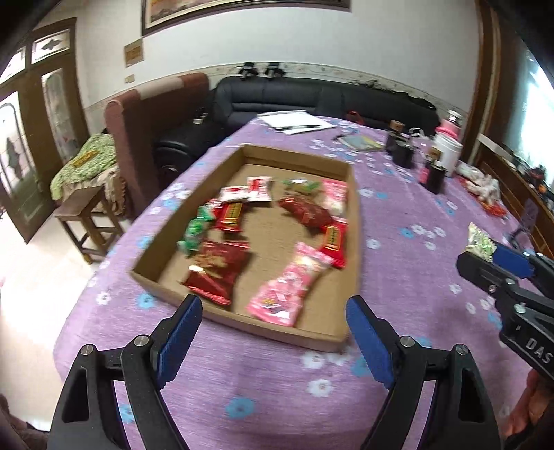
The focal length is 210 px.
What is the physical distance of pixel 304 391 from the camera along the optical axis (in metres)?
0.139

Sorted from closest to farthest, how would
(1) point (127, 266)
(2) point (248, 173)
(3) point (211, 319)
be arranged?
(3) point (211, 319)
(1) point (127, 266)
(2) point (248, 173)

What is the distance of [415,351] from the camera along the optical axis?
0.060m

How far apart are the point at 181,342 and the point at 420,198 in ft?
1.411

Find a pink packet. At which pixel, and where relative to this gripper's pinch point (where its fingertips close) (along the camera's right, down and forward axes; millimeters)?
(291, 284), offset (16, 7, 60)

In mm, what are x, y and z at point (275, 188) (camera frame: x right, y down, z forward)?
(3, -79, 326)

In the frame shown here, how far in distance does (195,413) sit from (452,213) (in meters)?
0.500

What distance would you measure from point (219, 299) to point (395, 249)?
22.5 centimetres

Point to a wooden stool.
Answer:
[90, 222]

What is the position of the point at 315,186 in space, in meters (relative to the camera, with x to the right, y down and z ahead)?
(0.064, -0.080, 0.313)

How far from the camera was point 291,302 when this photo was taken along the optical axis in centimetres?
18.1

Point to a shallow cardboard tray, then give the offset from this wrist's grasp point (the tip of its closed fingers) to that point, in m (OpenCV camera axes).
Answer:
[354,194], offset (0.110, -0.095, 0.141)

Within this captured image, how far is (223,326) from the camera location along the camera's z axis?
0.178 meters

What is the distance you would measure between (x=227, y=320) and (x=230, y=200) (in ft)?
0.523

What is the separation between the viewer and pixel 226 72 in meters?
1.352

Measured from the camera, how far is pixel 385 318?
185 mm

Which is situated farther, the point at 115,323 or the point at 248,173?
the point at 248,173

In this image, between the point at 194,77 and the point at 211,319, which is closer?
the point at 211,319

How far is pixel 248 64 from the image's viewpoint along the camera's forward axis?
4.067 feet

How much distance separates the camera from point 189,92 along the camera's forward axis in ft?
4.020
